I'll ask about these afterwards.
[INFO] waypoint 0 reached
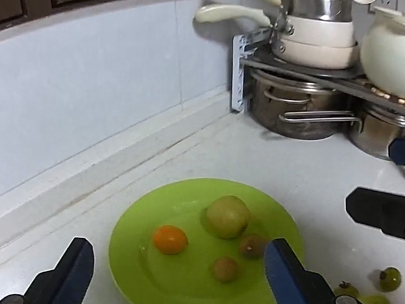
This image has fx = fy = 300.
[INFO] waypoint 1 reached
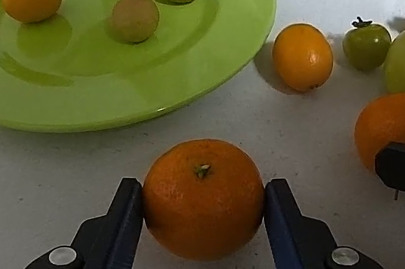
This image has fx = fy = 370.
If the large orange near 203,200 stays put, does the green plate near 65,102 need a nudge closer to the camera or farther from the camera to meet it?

Closer

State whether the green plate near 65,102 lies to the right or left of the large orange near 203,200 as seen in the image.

Left

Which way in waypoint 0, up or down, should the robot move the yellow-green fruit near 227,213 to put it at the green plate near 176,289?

Down

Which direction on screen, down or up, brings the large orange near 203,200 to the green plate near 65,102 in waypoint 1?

Up

